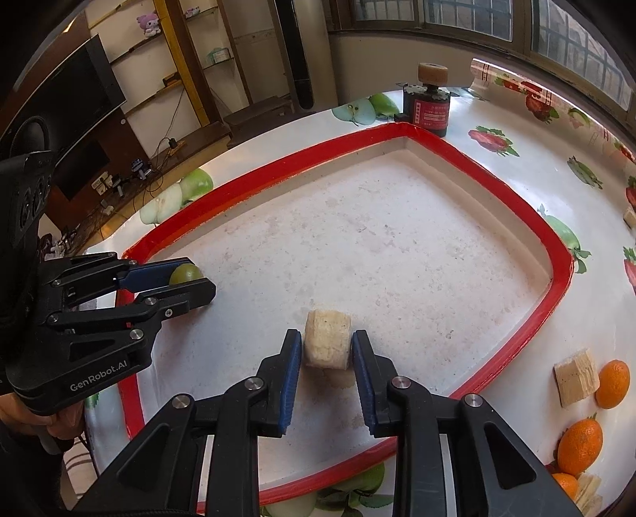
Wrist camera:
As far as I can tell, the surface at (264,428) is 63 millimetres from the camera.
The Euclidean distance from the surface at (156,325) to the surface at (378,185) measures 191 millimetres.
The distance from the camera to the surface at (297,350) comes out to 103 millimetres.
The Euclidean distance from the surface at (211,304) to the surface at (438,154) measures 228 millimetres.
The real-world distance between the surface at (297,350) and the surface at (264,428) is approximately 44 millimetres.
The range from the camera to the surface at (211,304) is 156 millimetres.
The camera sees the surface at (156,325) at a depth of 104 millimetres.
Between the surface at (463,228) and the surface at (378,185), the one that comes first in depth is the surface at (463,228).
